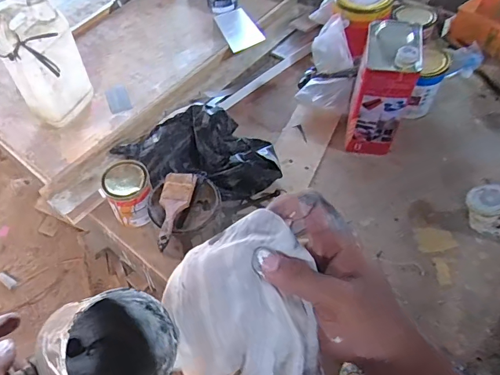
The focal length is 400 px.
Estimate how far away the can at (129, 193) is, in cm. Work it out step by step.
Opposite edges: (126, 159), (126, 226)
Real size across the view: about 15.4 cm
Size in the image = 226 - 159 = 67 px
Distance from the camera = focal length * real size / size in the image = 400 * 15.4 / 67 = 91.9 cm
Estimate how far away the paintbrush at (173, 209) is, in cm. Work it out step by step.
Opposite edges: (180, 173), (162, 251)
Real size across the view: about 16.4 cm
Size in the image = sqrt((180 - 162)^2 + (251 - 173)^2) = 80 px
Distance from the camera = focal length * real size / size in the image = 400 * 16.4 / 80 = 82.0 cm
